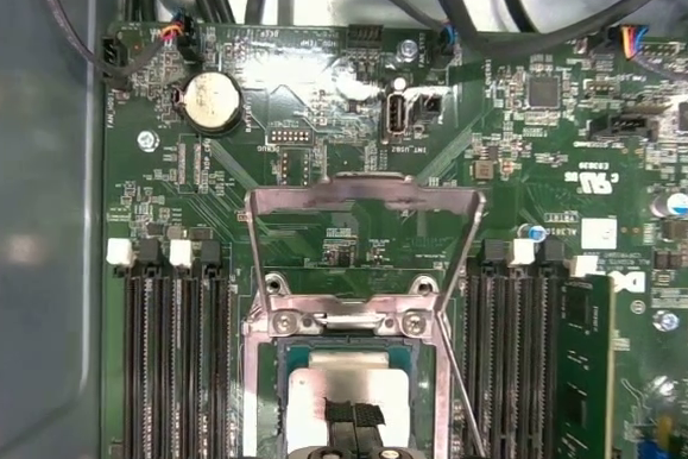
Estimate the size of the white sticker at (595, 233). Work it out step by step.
Actual span ≈ 1.4 cm
Edge pixels: (581, 233), (617, 233)
Span in pixels = 617 - 581 = 36 px
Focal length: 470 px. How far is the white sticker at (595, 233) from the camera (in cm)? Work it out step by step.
Distance = focal length * actual span / span in pixels = 470 * 1.4 / 36 = 18.3 cm
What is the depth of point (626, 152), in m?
0.18
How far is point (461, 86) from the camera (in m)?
0.18
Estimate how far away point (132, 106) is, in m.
0.17
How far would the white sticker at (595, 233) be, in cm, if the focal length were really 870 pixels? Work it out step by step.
Distance = focal length * actual span / span in pixels = 870 * 1.4 / 36 = 33.8 cm
